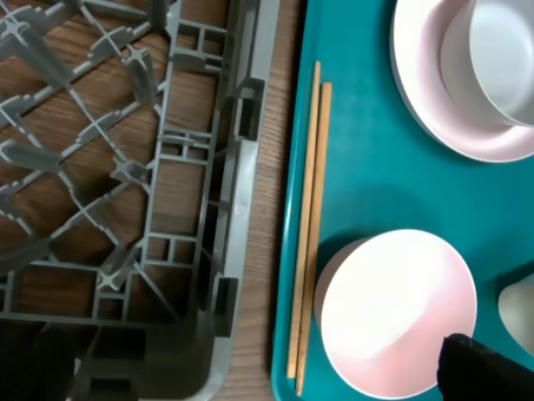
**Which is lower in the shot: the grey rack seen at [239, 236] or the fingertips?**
the fingertips

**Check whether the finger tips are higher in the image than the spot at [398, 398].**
yes

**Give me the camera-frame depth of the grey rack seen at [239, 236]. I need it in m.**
0.181

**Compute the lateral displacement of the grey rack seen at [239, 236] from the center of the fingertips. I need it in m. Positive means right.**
-0.008

